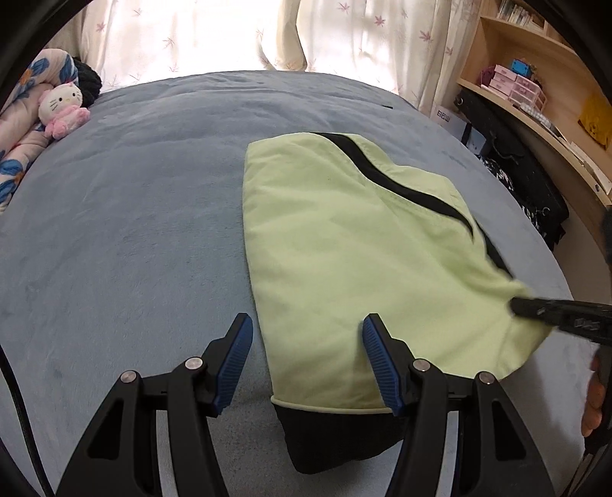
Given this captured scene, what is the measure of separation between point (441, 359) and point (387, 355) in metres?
0.08

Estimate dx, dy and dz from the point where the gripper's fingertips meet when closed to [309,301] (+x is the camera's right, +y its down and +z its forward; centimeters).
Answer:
(0.3, -1.1, 0.5)

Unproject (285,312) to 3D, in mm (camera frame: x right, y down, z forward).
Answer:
(-11, 31, 134)

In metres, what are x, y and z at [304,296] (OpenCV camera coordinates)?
(0.000, 0.022, 0.138)

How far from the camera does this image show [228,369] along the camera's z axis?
0.08m

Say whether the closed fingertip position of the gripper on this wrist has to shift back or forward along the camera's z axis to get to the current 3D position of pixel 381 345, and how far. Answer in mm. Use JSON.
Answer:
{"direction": "back", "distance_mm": 41}

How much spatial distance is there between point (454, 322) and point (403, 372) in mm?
105

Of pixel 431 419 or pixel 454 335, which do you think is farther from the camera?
pixel 454 335

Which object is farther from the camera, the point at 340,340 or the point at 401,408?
the point at 340,340

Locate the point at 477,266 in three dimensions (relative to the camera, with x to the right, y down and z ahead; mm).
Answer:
(165, 7, 183)

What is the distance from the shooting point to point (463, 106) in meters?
0.73

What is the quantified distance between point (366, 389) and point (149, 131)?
20.31 inches

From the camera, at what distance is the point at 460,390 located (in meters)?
0.06

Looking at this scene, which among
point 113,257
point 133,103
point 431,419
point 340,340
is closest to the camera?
point 431,419

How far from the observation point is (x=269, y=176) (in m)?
0.21

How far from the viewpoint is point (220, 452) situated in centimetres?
11.0

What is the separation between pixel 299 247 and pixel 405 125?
1.944ft

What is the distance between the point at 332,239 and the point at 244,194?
3.92 inches

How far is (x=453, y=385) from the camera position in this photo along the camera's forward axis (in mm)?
64

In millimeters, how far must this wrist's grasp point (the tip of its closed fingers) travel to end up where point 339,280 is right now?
34

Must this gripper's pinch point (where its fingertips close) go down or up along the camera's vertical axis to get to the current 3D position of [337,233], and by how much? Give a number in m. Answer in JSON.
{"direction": "up", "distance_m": 0.054}

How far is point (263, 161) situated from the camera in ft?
0.71

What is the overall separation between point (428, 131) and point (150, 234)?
2.369 ft

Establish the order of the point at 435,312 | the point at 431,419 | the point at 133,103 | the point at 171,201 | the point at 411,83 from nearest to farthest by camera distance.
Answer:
1. the point at 431,419
2. the point at 435,312
3. the point at 171,201
4. the point at 133,103
5. the point at 411,83

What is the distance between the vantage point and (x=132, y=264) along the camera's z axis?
0.600ft

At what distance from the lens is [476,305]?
0.525 feet
